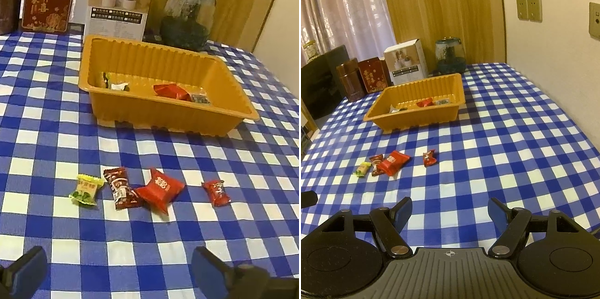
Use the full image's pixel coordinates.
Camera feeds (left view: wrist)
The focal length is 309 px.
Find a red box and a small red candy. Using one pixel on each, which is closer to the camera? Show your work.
Red box: pixel (48, 0), depth ~ 58.4 cm
Small red candy: pixel (216, 193), depth ~ 36.7 cm
Comparison: 36.7 < 58.4
Closer: small red candy
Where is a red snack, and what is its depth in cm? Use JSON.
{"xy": [169, 90], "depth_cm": 49.9}
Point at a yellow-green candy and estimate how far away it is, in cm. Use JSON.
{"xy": [86, 190], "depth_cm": 33.5}
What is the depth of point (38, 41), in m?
0.607
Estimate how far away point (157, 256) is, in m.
0.306
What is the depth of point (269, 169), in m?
0.447
